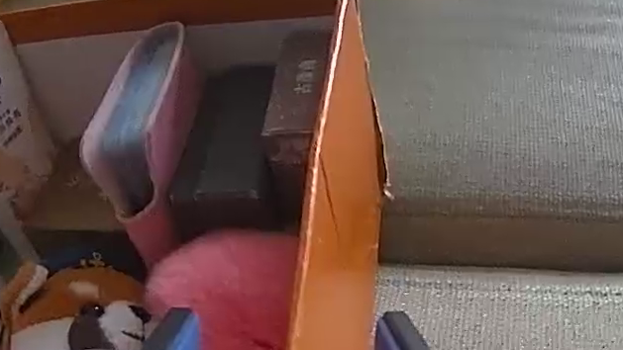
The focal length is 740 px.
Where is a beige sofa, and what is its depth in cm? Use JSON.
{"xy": [549, 79], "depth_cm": 38.1}
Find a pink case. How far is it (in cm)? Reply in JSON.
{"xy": [145, 129], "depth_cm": 24.5}
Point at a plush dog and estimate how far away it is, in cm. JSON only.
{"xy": [84, 310], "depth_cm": 23.9}
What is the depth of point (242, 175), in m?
0.252
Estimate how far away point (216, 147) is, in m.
0.265
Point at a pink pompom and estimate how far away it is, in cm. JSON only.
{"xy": [244, 314], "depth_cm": 21.8}
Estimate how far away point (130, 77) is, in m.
0.268
